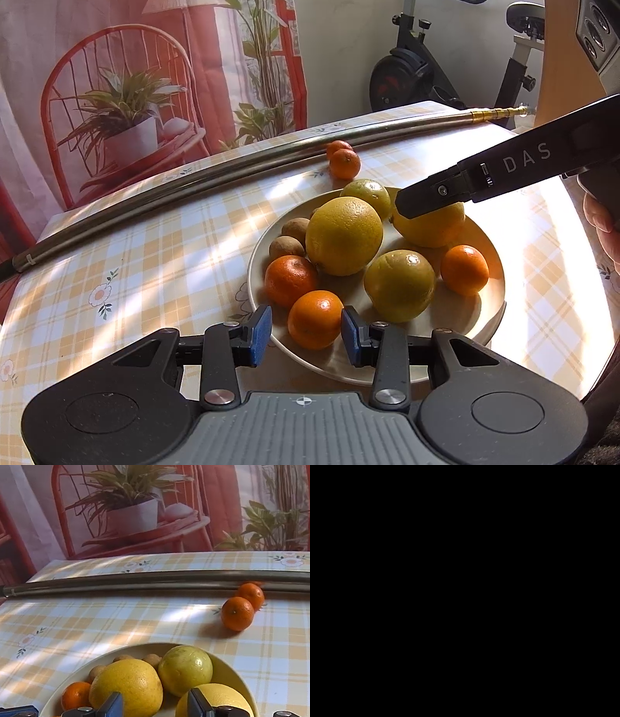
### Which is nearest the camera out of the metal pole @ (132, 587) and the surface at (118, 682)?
The surface at (118, 682).

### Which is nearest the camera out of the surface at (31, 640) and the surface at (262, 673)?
The surface at (262, 673).

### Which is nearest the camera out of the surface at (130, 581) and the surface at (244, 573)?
The surface at (244, 573).

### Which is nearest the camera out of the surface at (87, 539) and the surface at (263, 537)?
The surface at (87, 539).

